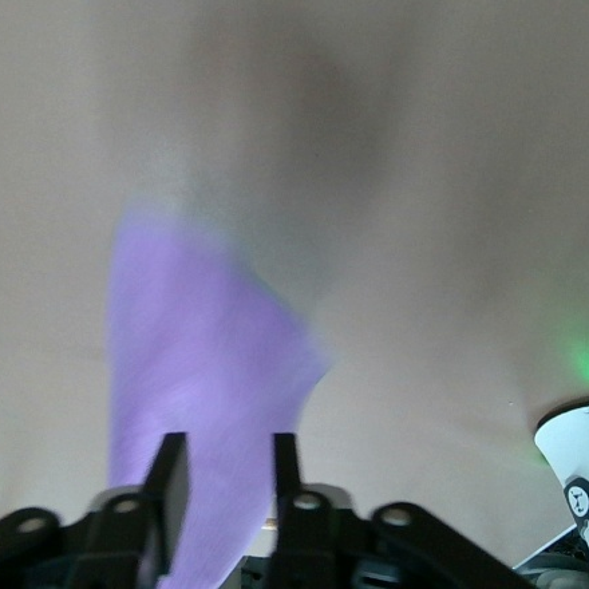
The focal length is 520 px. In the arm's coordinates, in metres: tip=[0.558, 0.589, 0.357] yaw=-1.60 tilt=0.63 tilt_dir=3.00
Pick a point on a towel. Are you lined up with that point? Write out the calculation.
Towel: at (194, 348)
Spot straight below the gripper: (273, 92)
Offset right in the picture ~ -0.041 m
Offset up in the picture ~ -0.099 m
Picture right, in the arm's axes = (cos(yaw), sin(yaw)) = (cos(-1.60), sin(-1.60)) = (-0.029, -1.000)
Picture up, in the arm's axes = (-sin(yaw), cos(yaw)) = (1.000, -0.029)
Move = offset right * picture right + offset up * picture up = -0.041 * (-0.029, -1.000) + (-0.099) * (1.000, -0.029) = (-0.098, 0.044) m
Target = tip + move = (0.558, 0.589) + (-0.098, 0.044) = (0.460, 0.633) m
Length of the move = sqrt((-0.098)**2 + 0.044**2) = 0.107 m
Lined up (within 0.02 m)? 0.107 >= 0.02, so no
